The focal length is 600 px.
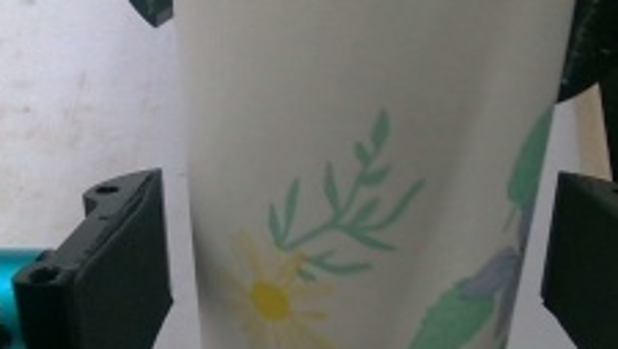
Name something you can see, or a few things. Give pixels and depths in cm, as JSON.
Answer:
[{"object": "cup", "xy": [369, 215], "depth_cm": 6.6}]

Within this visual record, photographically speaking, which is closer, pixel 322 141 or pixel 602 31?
pixel 322 141

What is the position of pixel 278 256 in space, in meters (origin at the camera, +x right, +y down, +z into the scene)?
(-0.004, 0.010, 0.071)

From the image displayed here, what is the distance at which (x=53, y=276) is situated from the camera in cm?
6.9

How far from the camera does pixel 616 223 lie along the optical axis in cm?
8.2

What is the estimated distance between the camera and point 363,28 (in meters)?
0.06

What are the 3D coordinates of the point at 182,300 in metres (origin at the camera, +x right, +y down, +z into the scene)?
(-0.037, 0.037, 0.172)

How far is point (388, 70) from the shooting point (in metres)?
0.06

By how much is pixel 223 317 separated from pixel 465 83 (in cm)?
4.4

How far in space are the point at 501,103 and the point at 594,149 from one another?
146 mm

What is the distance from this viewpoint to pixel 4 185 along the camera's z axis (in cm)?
18.8

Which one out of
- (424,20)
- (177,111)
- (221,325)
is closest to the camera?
(424,20)

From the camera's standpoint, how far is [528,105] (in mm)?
66

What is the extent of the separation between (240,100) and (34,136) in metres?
0.15

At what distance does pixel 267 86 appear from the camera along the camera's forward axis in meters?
0.06

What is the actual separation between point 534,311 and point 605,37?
10.0 centimetres

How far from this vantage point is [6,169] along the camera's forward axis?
19.0 cm

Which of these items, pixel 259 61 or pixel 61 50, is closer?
pixel 259 61
